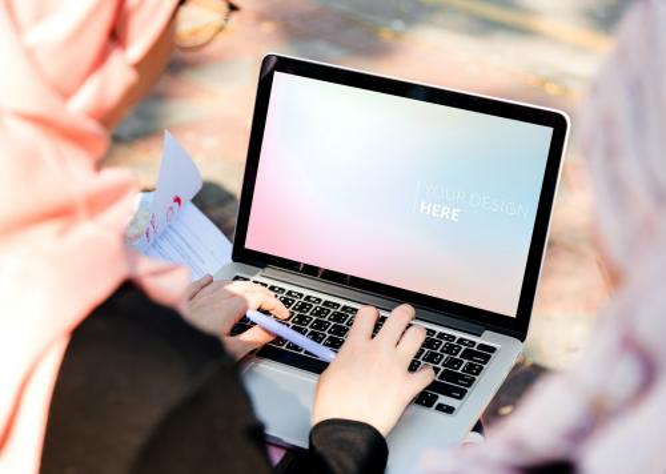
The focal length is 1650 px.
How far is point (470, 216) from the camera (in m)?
1.651
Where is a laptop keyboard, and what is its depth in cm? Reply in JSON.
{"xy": [336, 326], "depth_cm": 164.2}
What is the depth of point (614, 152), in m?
0.986
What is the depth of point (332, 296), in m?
1.683
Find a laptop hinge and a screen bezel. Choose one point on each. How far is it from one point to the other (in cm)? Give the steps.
Laptop hinge: at (369, 298), depth ≈ 168.3 cm
Screen bezel: at (429, 97), depth ≈ 166.4 cm
Difference across the image ≈ 21.2 cm
Depth difference = 168.3 - 166.4 = 1.9 cm
Distance = sqrt(difference across the image^2 + depth difference^2) = sqrt(21.2^2 + 1.9^2) = 21.3 cm
